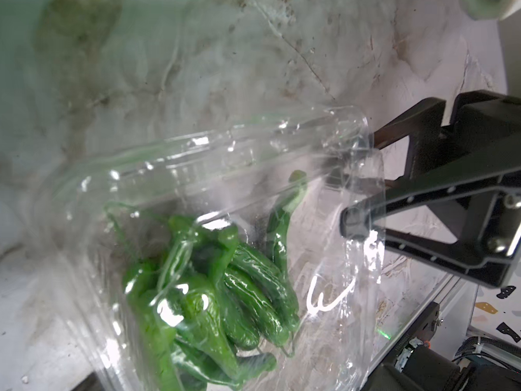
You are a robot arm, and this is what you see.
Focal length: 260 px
Please estimate the fingertips' distance from the box at pixel column 329, row 345. Use a full sentence.
The gap from the gripper tips to the box at pixel column 329, row 345 is around 20.6 cm.

